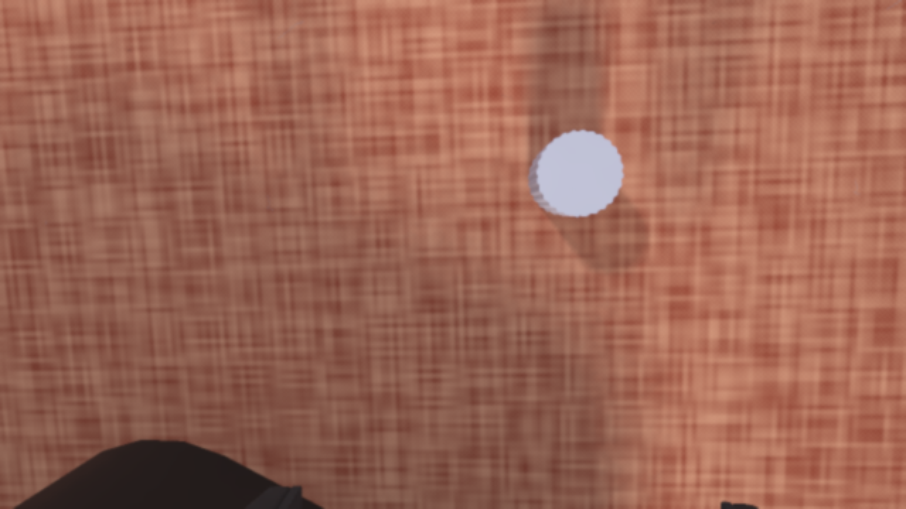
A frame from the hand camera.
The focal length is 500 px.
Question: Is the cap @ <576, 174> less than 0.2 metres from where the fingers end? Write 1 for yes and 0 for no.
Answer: 1

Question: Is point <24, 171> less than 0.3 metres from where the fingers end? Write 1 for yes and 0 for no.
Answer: 1

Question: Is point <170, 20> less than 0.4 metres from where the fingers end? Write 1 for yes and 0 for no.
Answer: 1

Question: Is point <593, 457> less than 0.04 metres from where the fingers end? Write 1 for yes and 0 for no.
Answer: 0

